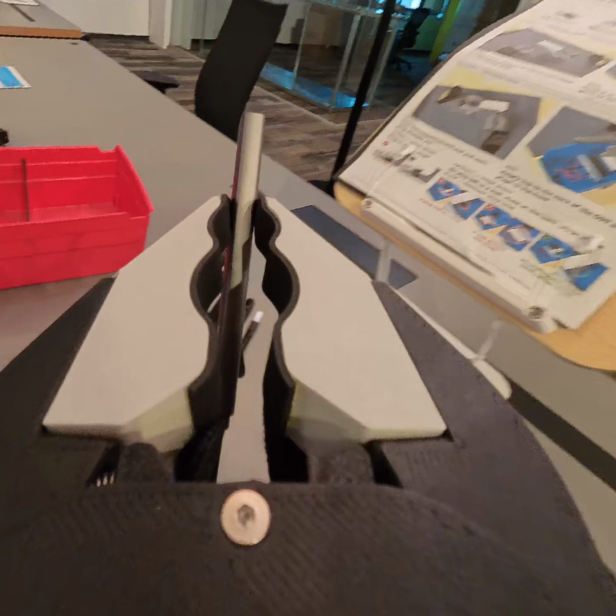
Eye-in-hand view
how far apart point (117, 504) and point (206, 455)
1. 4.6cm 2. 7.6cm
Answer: 2
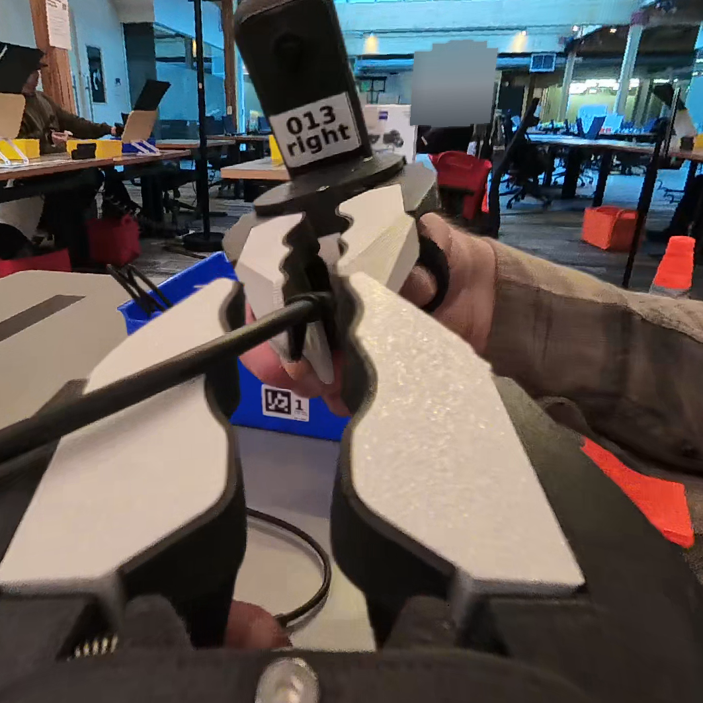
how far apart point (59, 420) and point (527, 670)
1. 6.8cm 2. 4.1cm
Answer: 1
